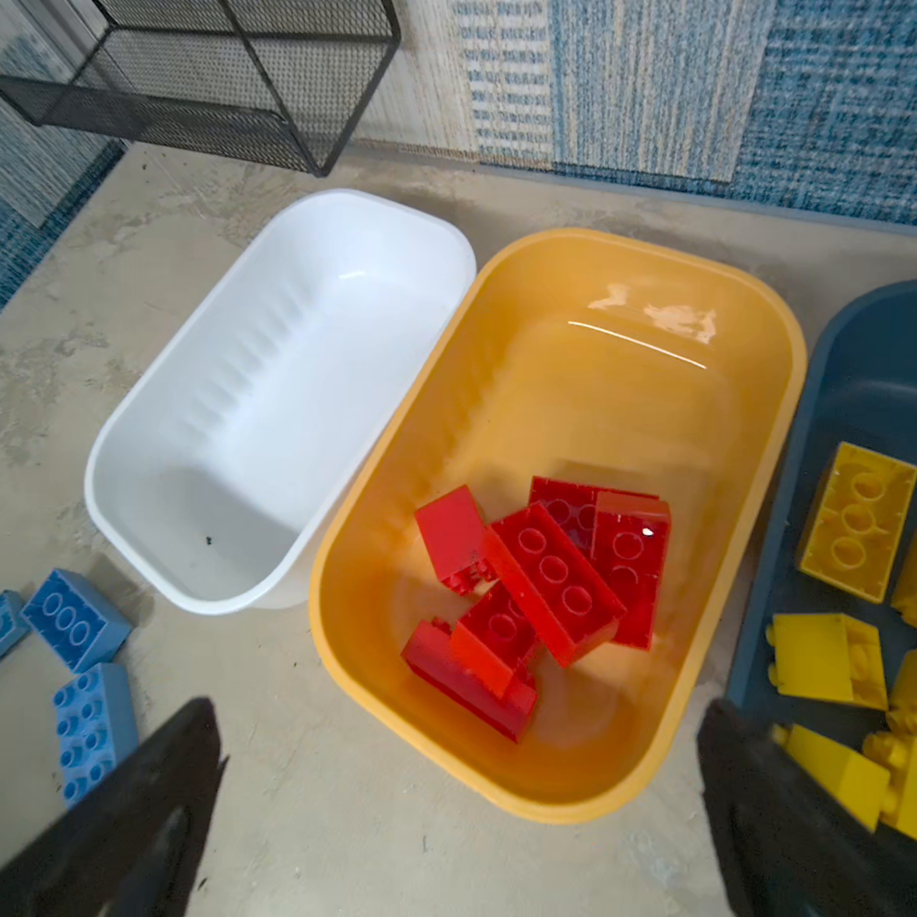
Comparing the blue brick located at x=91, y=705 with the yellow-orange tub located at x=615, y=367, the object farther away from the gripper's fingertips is the blue brick.
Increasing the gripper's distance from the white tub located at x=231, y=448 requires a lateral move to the right.
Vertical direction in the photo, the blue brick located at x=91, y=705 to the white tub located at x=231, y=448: up.
